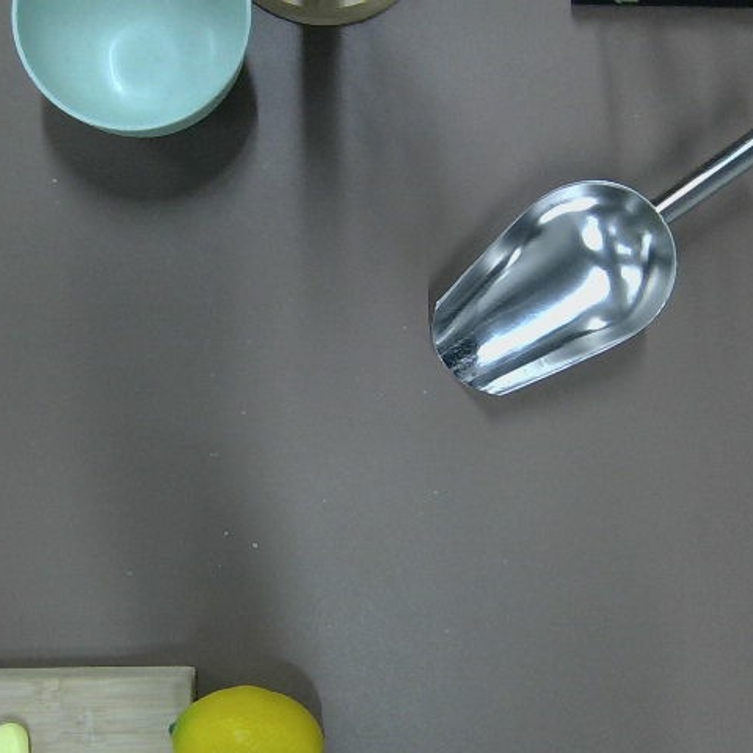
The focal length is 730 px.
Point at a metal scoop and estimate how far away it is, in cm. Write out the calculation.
Position in the image: (574, 278)
Endpoints: (590, 180), (654, 317)
Span in the image = √((654 - 590)² + (317 - 180)²) = 151 px
True span ≈ 8.9 cm
Depth = focal length · true span / span in the image = 730 · 8.9 / 151 = 43.0 cm
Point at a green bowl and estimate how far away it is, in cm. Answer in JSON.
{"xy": [132, 66], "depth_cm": 45.5}
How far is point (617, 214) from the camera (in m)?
0.430
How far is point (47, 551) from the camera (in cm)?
45.0
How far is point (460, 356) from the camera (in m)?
0.449
